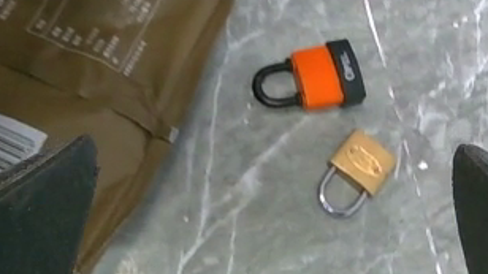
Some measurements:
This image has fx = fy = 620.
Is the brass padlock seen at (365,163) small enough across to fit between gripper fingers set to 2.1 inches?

yes

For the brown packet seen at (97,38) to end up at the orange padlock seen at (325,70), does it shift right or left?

right

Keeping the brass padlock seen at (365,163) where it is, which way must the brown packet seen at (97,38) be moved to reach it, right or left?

right

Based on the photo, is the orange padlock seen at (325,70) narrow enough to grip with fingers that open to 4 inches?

yes

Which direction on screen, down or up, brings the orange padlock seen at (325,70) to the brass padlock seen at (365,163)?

down

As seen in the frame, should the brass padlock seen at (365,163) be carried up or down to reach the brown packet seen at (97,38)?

up

